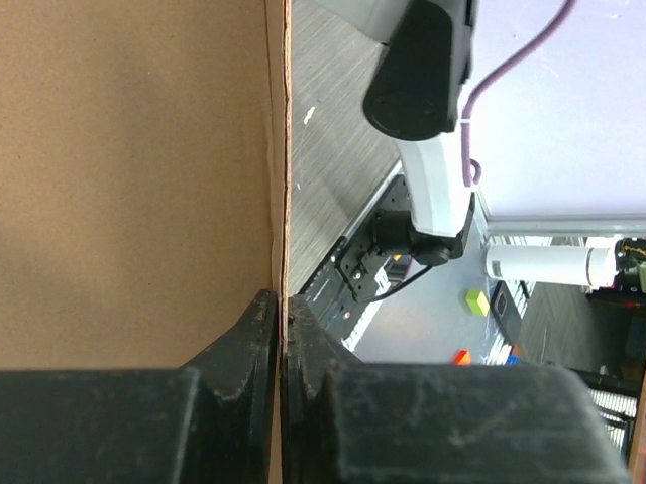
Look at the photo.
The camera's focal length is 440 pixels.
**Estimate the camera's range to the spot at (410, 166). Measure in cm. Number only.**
41.8

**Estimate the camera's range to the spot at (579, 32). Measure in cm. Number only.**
63.6

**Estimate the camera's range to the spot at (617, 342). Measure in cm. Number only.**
555.6

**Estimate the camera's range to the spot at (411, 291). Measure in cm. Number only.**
72.2

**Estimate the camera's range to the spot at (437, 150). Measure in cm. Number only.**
38.2

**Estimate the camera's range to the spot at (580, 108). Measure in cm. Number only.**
70.9

